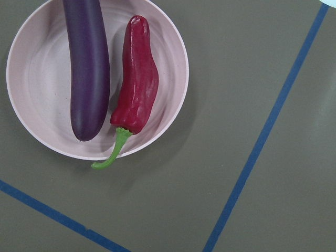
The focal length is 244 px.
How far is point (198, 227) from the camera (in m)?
0.28
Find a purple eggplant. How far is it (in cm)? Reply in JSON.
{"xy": [87, 68], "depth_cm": 24.9}
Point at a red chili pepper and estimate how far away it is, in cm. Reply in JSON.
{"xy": [137, 79], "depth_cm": 25.9}
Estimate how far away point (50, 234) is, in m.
0.27
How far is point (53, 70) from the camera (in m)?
0.29
